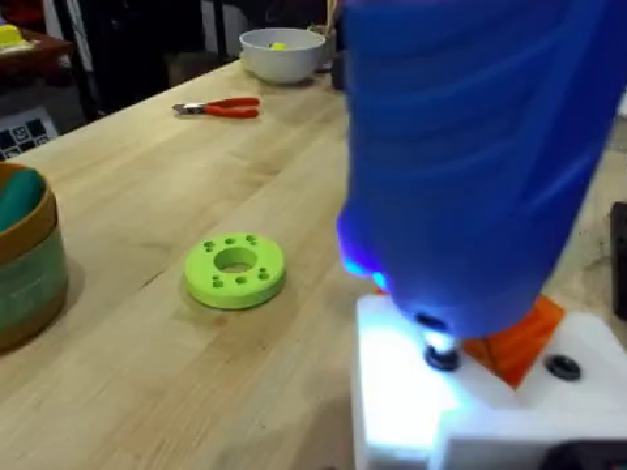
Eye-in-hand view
- the white bowl near (280, 52) distance from lens: 80 centimeters
- real distance the white bowl near (280, 52) to point (3, 52): 99 centimeters
- camera depth of point (439, 172): 8 centimeters
- dist point (450, 115) to point (222, 410): 30 centimeters
- depth at point (222, 410): 32 centimeters
